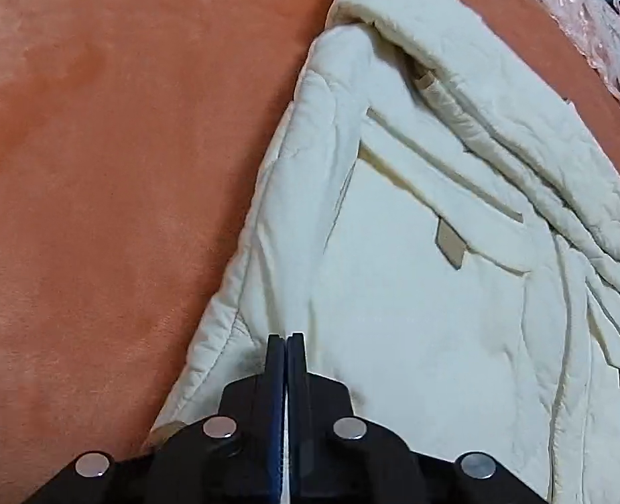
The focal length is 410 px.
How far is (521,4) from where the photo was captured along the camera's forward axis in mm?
778

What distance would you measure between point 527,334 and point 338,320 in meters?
0.149

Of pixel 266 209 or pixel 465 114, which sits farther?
pixel 465 114

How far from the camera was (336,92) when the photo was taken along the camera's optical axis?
20.5 cm

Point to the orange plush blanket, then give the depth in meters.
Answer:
(19, 140), 0.133 meters

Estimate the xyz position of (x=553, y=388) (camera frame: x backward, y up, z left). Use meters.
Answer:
(-0.236, -0.093, -0.167)

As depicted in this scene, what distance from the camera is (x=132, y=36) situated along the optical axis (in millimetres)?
183

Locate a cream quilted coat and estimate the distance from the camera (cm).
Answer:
[454,274], 21.8 cm

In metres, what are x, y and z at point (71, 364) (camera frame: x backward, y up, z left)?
(-0.119, -0.039, 0.080)

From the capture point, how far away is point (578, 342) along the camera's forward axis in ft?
0.880

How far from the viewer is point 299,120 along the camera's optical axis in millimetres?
185

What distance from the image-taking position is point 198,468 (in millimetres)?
64

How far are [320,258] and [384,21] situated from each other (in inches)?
7.10

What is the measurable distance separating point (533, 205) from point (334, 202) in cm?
20.8

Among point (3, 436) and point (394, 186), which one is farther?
point (394, 186)

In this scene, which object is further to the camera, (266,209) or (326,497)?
(266,209)

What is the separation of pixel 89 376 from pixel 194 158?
0.104m

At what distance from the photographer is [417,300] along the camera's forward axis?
0.197 m

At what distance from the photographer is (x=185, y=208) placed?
0.546ft
